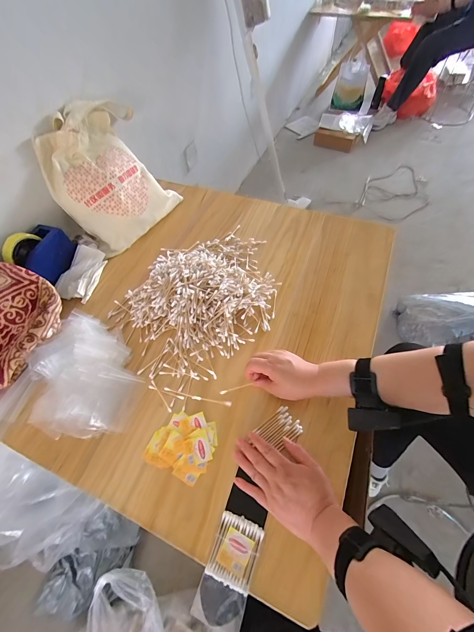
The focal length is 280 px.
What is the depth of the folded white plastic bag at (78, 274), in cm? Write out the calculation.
Opposite edges: (97, 248), (67, 300)
Real size ~ 14.1 cm
Apparent size = sqrt((97 - 67)**2 + (300 - 248)**2) = 60 px
Distance from the camera = focal length * real size / apparent size = 280 * 14.1 / 60 = 65.8 cm
